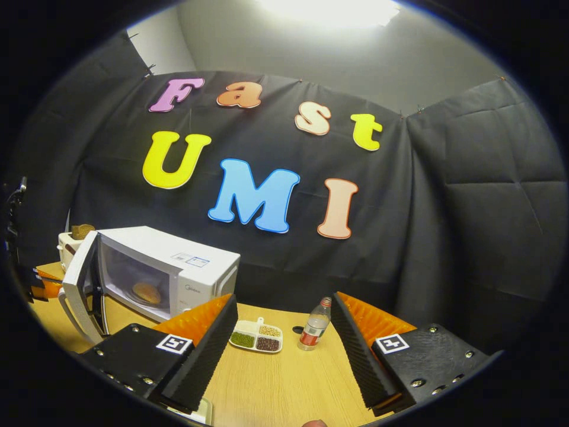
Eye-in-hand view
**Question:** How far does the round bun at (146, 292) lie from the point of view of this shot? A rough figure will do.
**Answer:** 41 centimeters

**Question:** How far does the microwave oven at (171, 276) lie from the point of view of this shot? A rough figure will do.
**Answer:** 34 centimeters

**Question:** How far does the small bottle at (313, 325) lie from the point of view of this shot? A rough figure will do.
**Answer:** 44 centimeters

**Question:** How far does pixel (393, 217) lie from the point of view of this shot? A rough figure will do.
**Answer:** 80 centimeters

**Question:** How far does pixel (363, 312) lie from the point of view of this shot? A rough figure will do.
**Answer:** 11 centimeters

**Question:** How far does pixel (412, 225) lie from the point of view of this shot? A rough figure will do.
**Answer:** 71 centimeters

